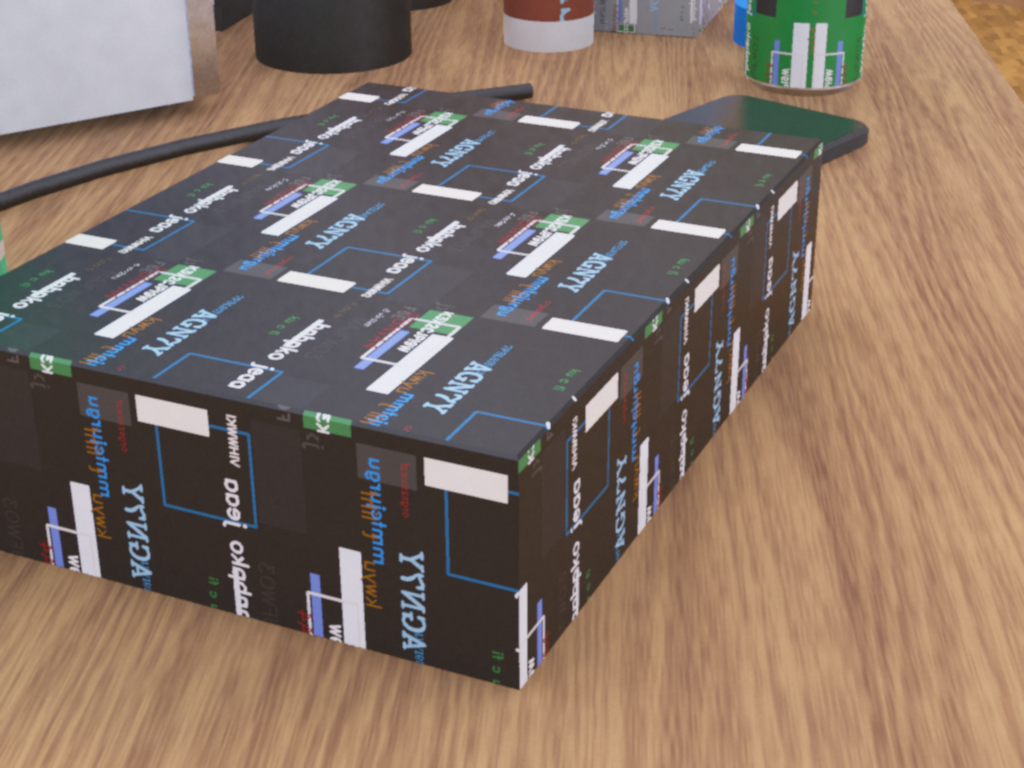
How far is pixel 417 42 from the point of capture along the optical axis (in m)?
0.86

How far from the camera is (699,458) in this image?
46.5cm

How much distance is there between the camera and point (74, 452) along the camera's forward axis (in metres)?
0.40

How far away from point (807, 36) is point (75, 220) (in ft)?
1.07

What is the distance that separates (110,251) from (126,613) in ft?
0.33

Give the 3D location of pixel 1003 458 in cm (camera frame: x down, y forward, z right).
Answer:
(2.0, 46.4, 13.2)

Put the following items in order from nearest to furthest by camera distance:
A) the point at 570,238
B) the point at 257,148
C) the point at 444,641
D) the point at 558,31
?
the point at 444,641, the point at 570,238, the point at 257,148, the point at 558,31

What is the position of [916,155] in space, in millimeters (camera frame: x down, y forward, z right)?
(-92, 695, 163)

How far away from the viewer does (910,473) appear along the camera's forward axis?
457 millimetres

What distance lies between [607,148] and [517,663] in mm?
205

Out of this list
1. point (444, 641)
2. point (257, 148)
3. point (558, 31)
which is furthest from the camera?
point (558, 31)

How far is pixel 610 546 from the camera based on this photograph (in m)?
0.41

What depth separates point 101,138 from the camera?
0.72 metres

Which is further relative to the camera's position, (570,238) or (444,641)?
(570,238)

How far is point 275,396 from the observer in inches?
14.61

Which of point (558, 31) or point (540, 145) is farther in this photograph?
point (558, 31)

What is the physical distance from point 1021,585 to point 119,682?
209 millimetres

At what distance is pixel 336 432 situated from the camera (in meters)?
0.36

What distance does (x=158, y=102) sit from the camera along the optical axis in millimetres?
737

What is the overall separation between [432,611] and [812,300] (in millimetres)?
235

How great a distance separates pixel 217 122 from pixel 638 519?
0.38 meters

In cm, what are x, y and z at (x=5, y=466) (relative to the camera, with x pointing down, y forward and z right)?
(2.0, 41.0, -12.0)

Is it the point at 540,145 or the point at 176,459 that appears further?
the point at 540,145
